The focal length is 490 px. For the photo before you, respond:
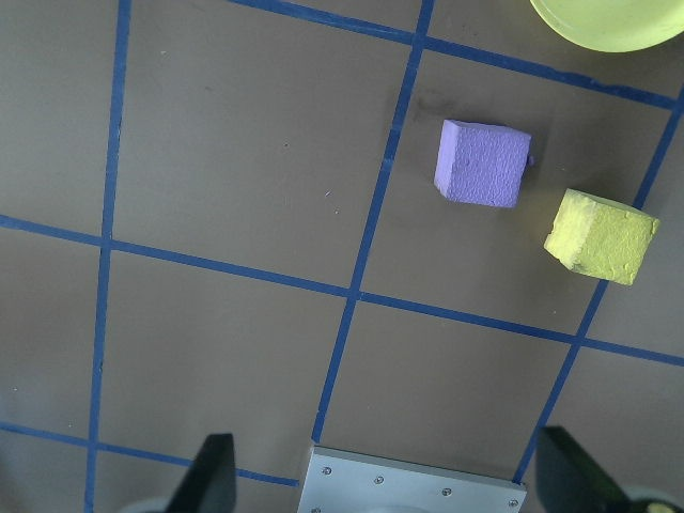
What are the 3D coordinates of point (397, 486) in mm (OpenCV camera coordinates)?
(58, 265, 567)

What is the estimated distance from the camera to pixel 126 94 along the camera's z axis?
432 mm

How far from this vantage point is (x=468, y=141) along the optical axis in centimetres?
38.4

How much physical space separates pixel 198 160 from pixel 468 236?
0.263m

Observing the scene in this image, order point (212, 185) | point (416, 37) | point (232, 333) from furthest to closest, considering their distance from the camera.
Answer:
point (232, 333), point (212, 185), point (416, 37)

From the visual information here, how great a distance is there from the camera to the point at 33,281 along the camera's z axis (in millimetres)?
493

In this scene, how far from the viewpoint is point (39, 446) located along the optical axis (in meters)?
0.563

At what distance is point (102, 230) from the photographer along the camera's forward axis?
474 mm

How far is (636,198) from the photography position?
461 millimetres

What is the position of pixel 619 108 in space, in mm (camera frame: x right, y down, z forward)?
(240, -130, 434)

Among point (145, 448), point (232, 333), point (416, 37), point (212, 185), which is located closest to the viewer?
point (416, 37)

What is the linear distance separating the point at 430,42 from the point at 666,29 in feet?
0.621

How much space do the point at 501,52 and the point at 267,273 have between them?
0.954ft

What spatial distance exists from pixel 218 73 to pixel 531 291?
0.359 m

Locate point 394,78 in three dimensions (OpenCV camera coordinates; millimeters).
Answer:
(42, -153, 426)

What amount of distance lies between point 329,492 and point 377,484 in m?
0.056

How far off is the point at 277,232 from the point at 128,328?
0.622 ft

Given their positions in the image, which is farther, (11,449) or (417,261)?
(11,449)

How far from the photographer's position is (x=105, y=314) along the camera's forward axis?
1.657 feet

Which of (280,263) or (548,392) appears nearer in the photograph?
(280,263)

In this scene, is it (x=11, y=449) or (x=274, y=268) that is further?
(x=11, y=449)

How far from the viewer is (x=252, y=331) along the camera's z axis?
511 mm

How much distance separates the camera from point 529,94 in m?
0.430
